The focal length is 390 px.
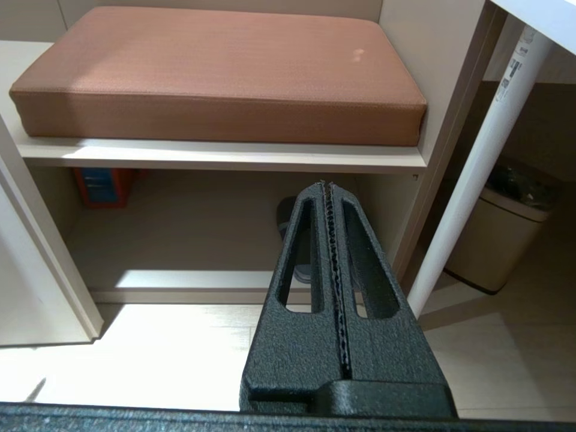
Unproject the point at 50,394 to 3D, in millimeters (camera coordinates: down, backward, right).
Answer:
(356, -761, -473)

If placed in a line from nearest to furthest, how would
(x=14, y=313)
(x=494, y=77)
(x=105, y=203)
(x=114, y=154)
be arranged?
(x=494, y=77), (x=114, y=154), (x=14, y=313), (x=105, y=203)

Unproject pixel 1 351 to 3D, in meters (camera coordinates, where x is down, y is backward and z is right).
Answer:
(0.289, -0.816, -0.613)

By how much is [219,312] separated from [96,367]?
10.85 inches

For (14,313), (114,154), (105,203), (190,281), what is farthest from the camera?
(105,203)

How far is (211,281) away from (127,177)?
15.94 inches

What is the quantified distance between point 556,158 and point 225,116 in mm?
1215

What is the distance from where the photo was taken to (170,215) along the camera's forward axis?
103.8cm

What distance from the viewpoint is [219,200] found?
1.087m

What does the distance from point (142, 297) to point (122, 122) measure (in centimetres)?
43.8

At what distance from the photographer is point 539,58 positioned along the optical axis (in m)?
0.454

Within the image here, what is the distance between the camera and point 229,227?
3.340 feet

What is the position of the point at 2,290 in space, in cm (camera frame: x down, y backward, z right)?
(13.6, -69.7, -52.0)

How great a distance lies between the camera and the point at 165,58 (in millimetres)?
700

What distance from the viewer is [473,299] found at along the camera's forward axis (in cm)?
96.2

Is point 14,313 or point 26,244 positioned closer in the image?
point 26,244

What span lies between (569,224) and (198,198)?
1121mm

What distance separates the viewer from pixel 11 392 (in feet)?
2.488

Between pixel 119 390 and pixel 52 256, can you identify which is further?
pixel 119 390

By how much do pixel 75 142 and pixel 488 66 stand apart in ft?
2.175

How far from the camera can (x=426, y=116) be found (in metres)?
0.660

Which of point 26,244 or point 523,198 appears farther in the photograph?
point 523,198

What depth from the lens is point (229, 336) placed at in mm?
868
